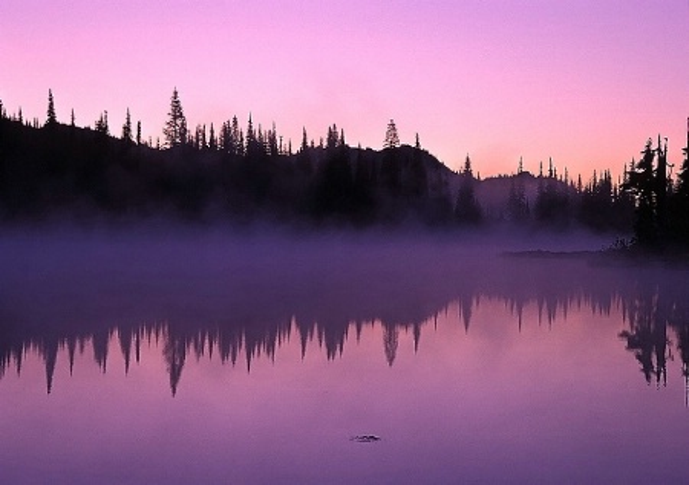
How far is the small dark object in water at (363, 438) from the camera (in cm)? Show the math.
Edges: (350, 438), (380, 438)
Physical span ~ 39.8 cm
Span in pixels = 380 - 350 = 30 px
Focal length ~ 820 px
Distance = focal length * physical span / span in pixels = 820 * 39.8 / 30 = 1087.9 cm
